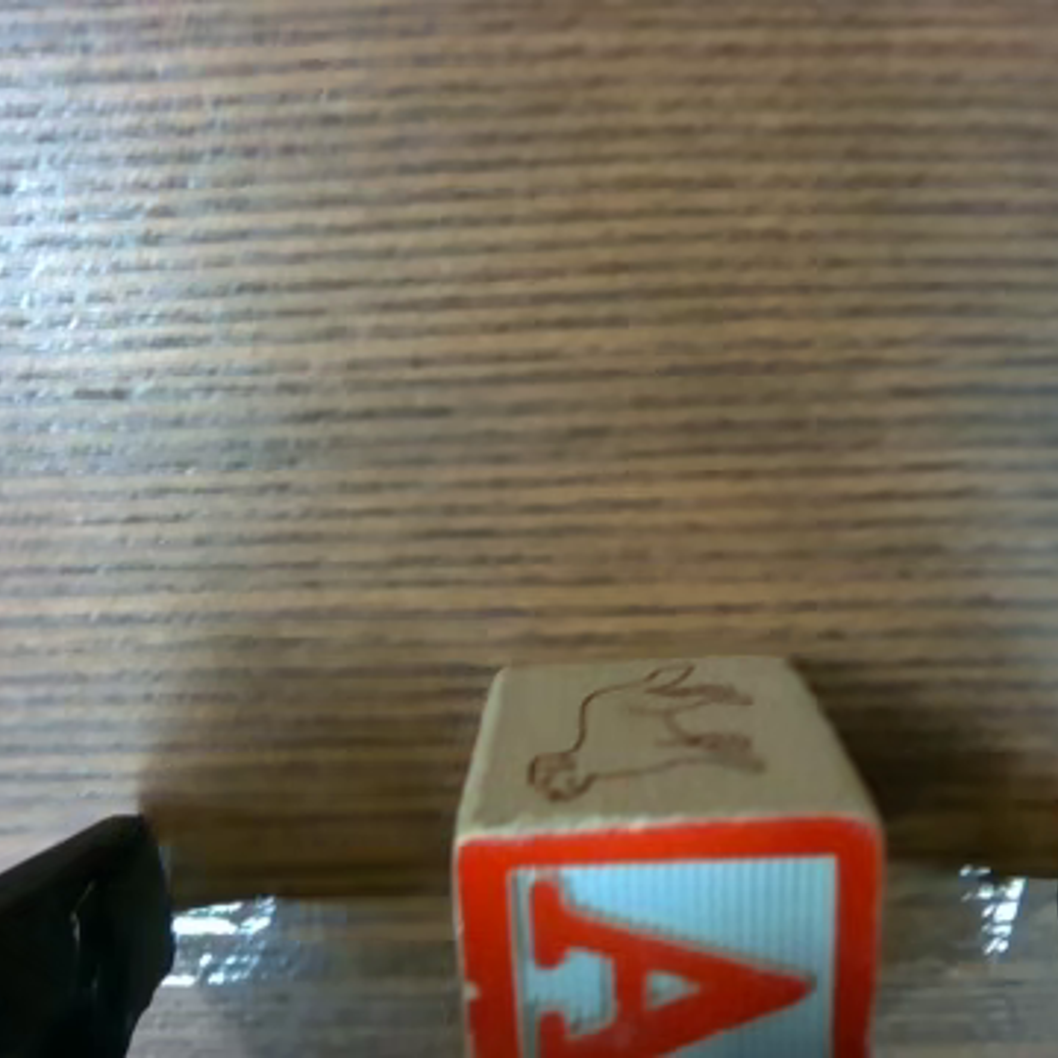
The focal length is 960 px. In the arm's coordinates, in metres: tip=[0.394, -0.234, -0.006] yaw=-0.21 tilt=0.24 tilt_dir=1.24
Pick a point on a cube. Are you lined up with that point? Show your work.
Cube: pixel (671, 833)
Where the gripper would land: (620, 868)
Offset right in the image ≈ 0.003 m
Offset up in the image ≈ 0.019 m
Image right, in the arm's axes = (cos(yaw), sin(yaw)) = (cos(-0.21), sin(-0.21)) = (0.978, -0.208)
Image up, in the arm's axes = (-sin(yaw), cos(yaw)) = (0.208, 0.978)
Move = offset right * image right + offset up * image up = 0.003 * (0.978, -0.208) + 0.019 * (0.208, 0.978) = (0.007, 0.018) m
Goal = tip + move = (0.394, -0.234) + (0.007, 0.018) = (0.401, -0.216) m
Distance to move = sqrt(0.007^2 + 0.018^2) = 0.019 m
Lined up (within 0.02 m)? 0.019 < 0.02, so yes
